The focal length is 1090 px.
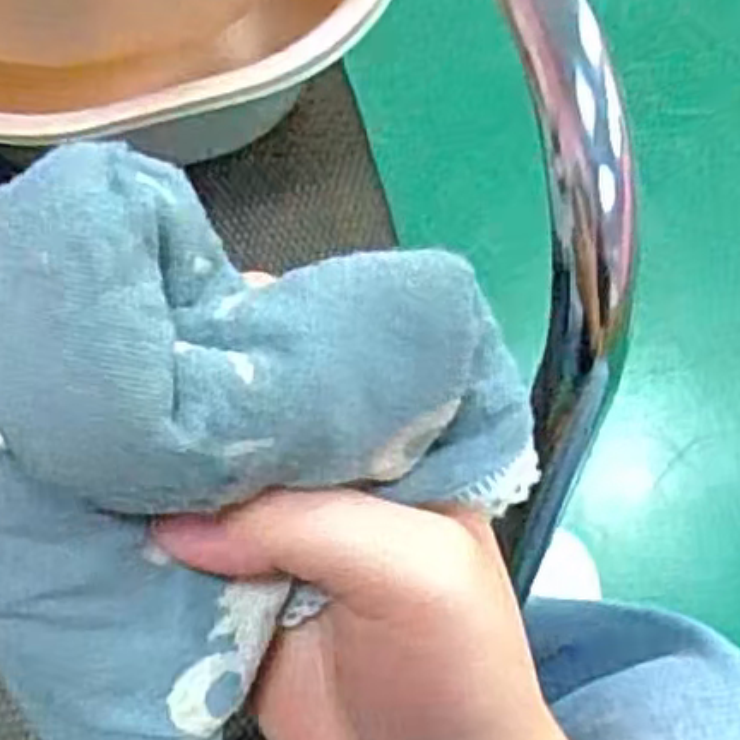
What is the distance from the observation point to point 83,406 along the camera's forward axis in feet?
0.575

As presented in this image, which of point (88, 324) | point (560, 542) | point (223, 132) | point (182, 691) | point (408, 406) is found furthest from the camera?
point (560, 542)

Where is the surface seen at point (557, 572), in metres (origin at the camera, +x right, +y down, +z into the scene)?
(0.154, 0.167, 0.903)

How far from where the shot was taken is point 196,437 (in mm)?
174

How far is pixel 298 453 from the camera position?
0.187 m

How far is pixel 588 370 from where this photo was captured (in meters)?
0.330

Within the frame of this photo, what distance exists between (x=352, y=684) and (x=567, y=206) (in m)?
0.153

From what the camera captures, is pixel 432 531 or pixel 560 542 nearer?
pixel 432 531

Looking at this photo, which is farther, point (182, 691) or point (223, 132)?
point (223, 132)

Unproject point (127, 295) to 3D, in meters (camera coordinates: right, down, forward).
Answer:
(-0.039, -0.012, 0.174)

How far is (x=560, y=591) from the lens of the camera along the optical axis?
35.47 inches

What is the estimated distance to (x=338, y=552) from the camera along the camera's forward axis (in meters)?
0.200

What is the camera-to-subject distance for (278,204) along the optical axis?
0.531m

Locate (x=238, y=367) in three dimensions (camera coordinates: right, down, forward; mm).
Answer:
(-22, 0, 179)

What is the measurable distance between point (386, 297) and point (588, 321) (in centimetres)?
14.4

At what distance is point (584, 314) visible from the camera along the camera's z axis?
12.45 inches

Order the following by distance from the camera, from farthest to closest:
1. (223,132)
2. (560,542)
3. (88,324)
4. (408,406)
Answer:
(560,542), (223,132), (408,406), (88,324)

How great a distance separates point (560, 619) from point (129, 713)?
31.6 centimetres

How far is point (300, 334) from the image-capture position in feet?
0.599

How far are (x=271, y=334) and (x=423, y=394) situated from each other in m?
0.030

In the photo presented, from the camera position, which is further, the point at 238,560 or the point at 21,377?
the point at 238,560

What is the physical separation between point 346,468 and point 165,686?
60 mm

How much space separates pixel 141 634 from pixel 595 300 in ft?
0.541
